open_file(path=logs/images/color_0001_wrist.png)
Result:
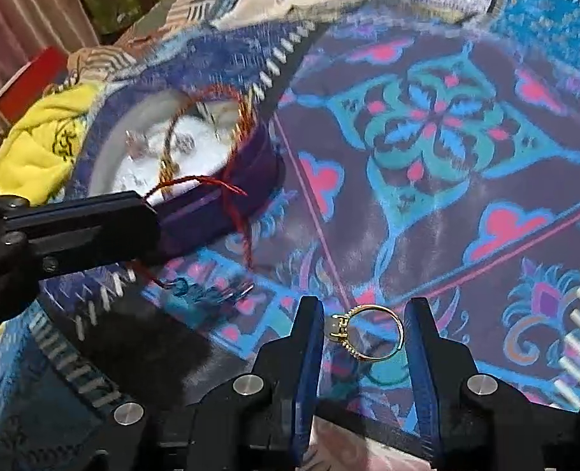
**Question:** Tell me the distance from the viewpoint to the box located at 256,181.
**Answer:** Approximately 18cm

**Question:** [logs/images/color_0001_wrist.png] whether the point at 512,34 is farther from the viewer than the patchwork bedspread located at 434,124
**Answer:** Yes

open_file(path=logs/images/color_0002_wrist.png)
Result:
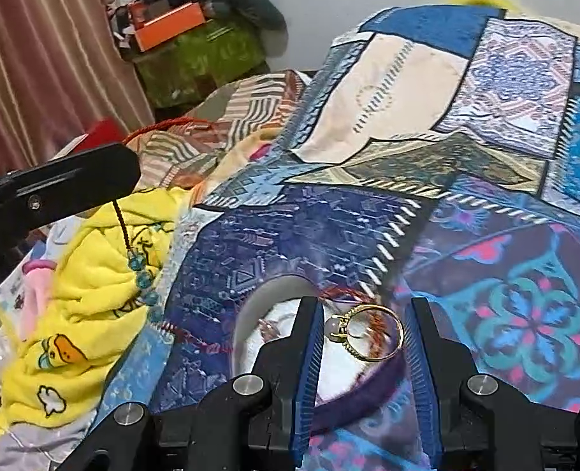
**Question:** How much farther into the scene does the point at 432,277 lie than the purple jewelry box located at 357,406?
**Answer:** Approximately 4cm

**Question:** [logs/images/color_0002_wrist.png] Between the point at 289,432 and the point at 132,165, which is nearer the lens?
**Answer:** The point at 289,432

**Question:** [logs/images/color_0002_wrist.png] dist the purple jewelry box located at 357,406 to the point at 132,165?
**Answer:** Approximately 17cm

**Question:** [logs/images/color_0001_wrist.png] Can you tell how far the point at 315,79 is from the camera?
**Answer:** Approximately 22cm

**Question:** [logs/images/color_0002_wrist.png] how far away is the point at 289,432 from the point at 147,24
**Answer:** Approximately 161cm

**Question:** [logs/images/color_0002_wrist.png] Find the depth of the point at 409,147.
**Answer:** Approximately 45cm

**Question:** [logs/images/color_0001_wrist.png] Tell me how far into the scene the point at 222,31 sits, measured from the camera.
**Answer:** Approximately 29cm

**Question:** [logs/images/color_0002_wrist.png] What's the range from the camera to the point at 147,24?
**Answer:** Approximately 131cm

